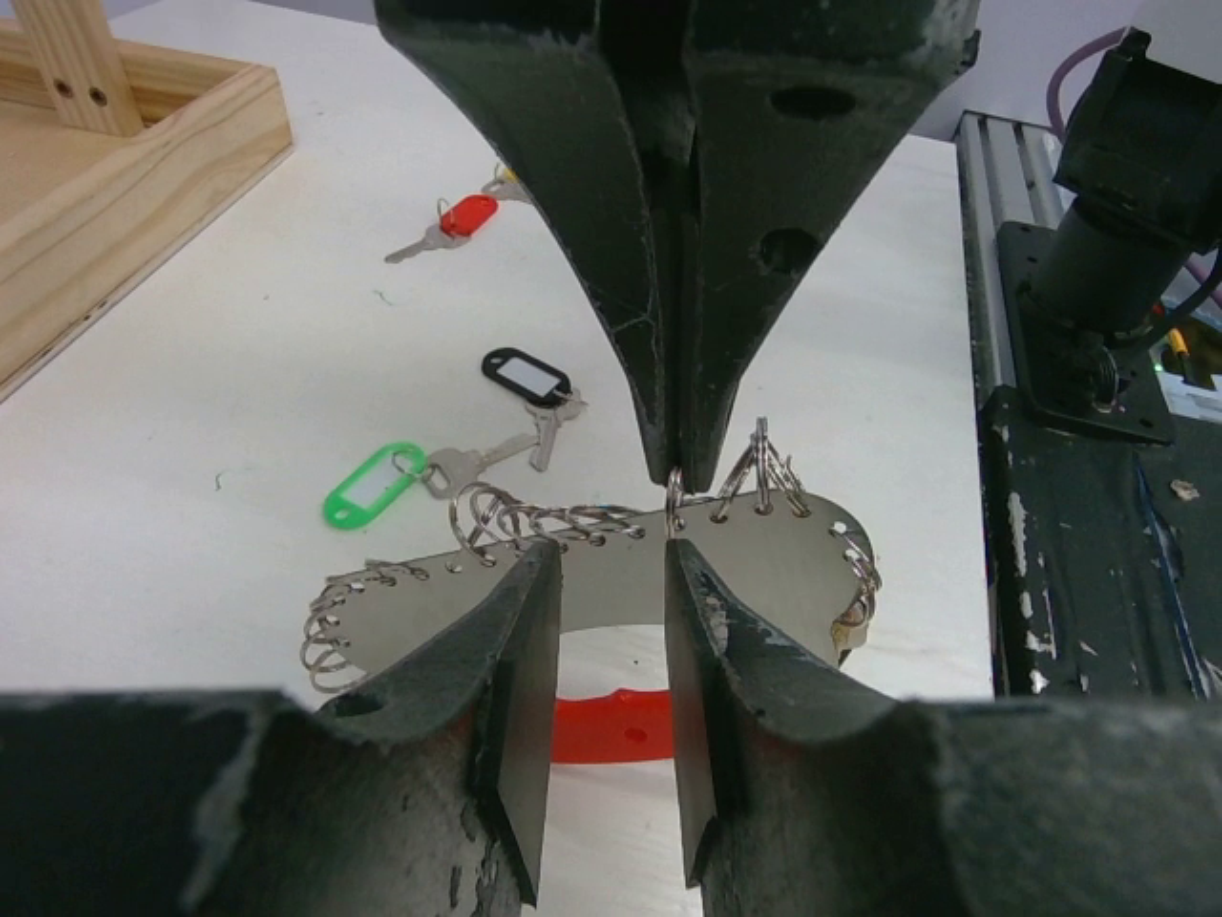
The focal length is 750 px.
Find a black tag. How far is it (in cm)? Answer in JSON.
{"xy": [527, 377], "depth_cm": 35.0}
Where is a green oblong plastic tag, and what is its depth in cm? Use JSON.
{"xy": [392, 469], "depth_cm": 30.7}
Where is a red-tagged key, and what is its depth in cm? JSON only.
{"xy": [472, 211], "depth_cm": 44.8}
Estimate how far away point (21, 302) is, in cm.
31.5
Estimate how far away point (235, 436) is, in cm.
31.3
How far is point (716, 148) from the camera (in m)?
0.077
